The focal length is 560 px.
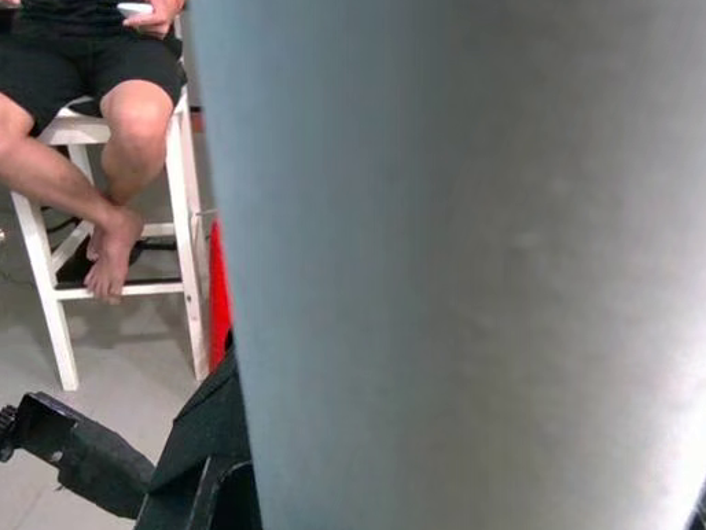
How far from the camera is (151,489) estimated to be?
0.068 meters

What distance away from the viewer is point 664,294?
0.047 metres

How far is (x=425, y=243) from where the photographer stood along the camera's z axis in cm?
4.6

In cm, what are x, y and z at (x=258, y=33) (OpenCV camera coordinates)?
(-0.8, -1.9, 4.5)

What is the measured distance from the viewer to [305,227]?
4.9 centimetres

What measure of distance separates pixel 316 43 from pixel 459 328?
0.027 meters

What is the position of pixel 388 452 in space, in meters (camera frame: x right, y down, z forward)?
(0.004, 0.019, 0.057)

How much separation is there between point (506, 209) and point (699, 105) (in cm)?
1.7

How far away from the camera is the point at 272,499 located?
63 millimetres

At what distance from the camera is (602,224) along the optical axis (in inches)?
1.75

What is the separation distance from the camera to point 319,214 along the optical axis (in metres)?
0.048

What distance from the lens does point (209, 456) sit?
0.067 m

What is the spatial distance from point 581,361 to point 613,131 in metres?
0.020

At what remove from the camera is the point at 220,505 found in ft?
0.209

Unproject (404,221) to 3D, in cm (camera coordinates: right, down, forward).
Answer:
(0.4, -0.4, 4.6)
